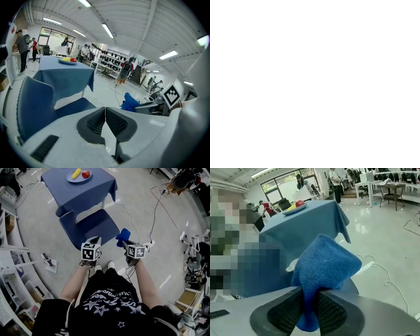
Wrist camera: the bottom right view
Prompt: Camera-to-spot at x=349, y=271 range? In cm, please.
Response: 11.8 centimetres

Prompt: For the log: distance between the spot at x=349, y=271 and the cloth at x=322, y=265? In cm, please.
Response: 4.1 centimetres

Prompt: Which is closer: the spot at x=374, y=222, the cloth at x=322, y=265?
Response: The cloth at x=322, y=265

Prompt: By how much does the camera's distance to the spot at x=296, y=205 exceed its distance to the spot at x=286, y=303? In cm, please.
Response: 54.1 centimetres

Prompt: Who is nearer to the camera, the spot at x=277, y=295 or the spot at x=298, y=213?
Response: The spot at x=277, y=295

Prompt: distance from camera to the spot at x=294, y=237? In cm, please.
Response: 59.6 centimetres

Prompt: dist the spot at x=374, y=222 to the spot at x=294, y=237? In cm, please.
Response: 179.3 centimetres

